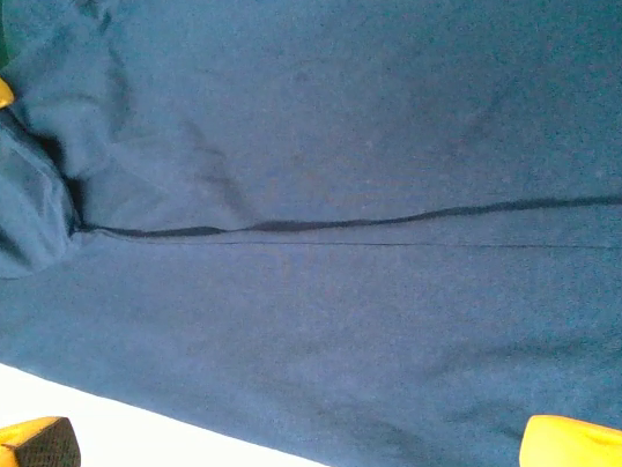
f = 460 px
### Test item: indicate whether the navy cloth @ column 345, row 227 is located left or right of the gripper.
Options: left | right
right

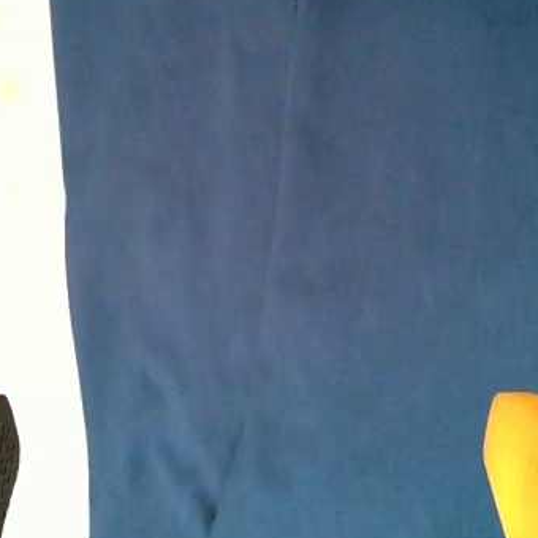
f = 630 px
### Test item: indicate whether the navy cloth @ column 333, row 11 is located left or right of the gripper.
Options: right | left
right

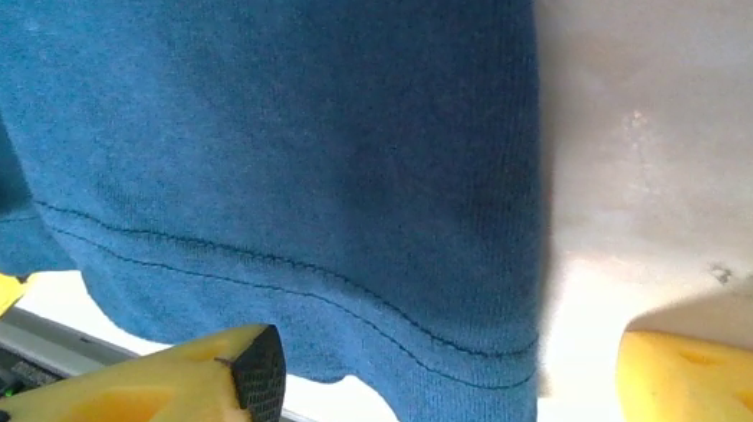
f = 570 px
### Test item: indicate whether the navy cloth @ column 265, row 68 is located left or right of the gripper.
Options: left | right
left

